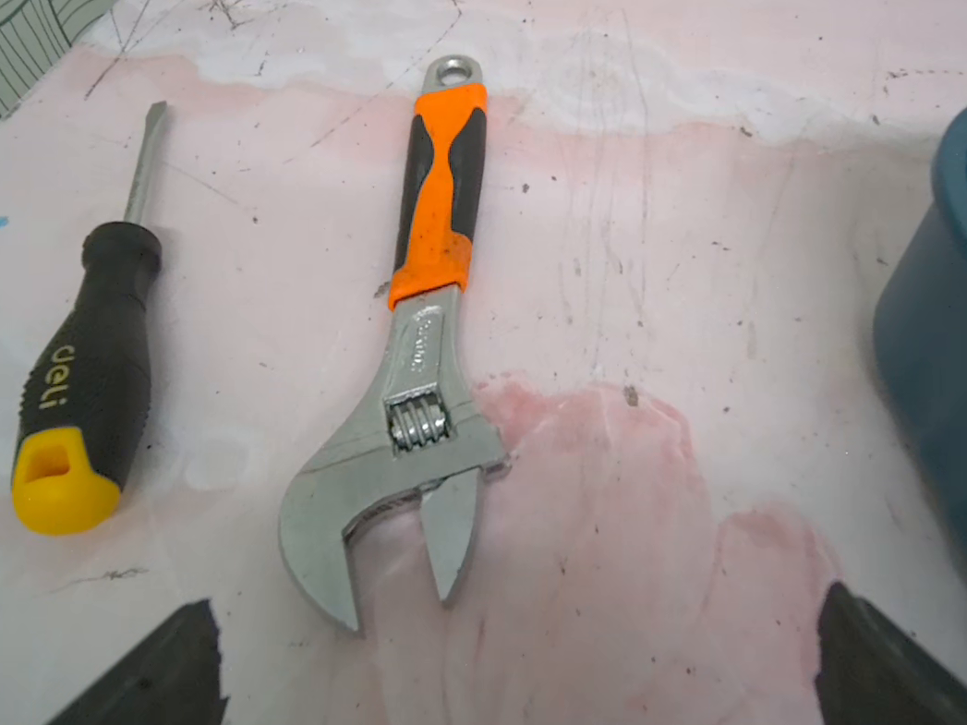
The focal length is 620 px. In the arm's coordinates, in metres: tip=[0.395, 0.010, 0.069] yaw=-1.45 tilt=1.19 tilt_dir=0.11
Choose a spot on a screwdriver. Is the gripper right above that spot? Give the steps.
Screwdriver: pixel (82, 414)
Going straight down, the gripper lands at: (517, 707)
Offset right in the image ≈ -0.104 m
Offset up in the image ≈ 0.051 m
Image right, in the arm's axes = (cos(yaw), sin(yaw)) = (cos(-1.45), sin(-1.45)) = (0.121, -0.993)
Image up, in the arm's axes = (-sin(yaw), cos(yaw)) = (0.993, 0.121)
Move = offset right · image right + offset up · image up = -0.104 · (0.121, -0.993) + 0.051 · (0.993, 0.121) = (0.038, 0.109) m
Goal = tip + move = (0.395, 0.010) + (0.038, 0.109) = (0.433, 0.119) m
Length of the move = √(0.038² + 0.109²) = 0.115 m
Lined up (within 0.02 m)? 0.115 ≥ 0.02, so no
